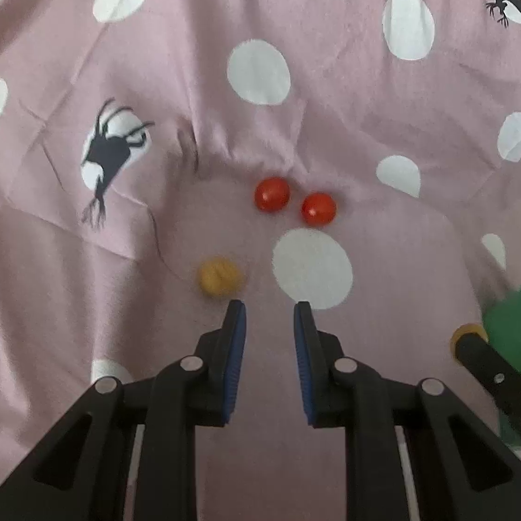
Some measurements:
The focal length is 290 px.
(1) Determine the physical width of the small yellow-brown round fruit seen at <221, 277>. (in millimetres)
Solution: 29 millimeters.
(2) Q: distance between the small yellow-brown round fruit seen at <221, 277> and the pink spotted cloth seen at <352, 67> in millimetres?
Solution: 229 millimeters.
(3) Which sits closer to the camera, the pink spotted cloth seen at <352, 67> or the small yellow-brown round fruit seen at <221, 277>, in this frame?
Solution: The small yellow-brown round fruit.
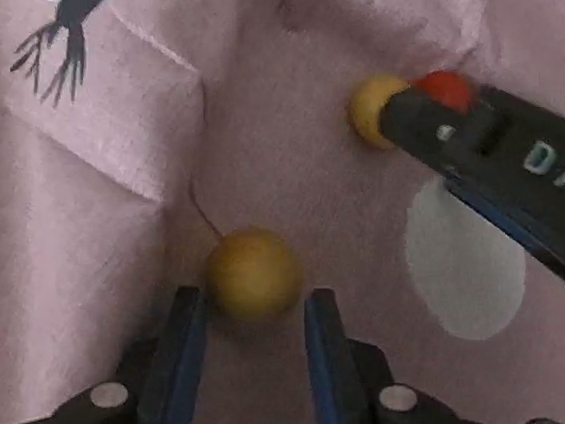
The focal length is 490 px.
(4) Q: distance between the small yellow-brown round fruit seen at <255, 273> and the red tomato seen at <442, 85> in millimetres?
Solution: 110 millimeters.
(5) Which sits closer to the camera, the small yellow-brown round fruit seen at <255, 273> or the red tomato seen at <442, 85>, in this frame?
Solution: The small yellow-brown round fruit.
